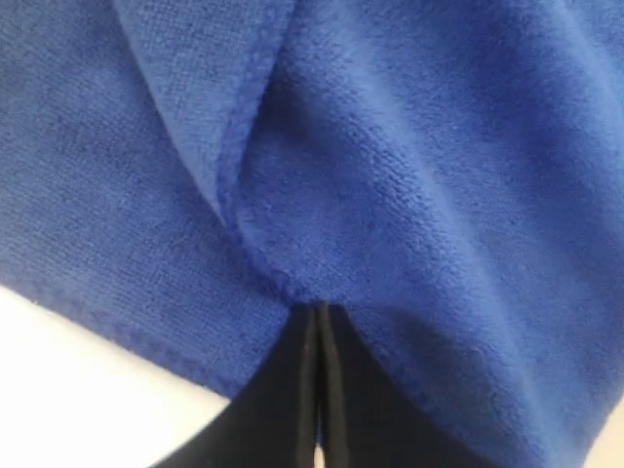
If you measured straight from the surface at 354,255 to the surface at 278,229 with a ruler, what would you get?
0.019 meters.

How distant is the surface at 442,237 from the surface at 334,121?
0.035 meters.

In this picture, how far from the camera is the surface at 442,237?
0.107 meters.

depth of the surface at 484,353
0.110 meters.

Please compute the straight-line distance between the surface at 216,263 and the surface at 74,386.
0.046 meters.

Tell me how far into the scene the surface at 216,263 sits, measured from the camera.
0.110 meters.

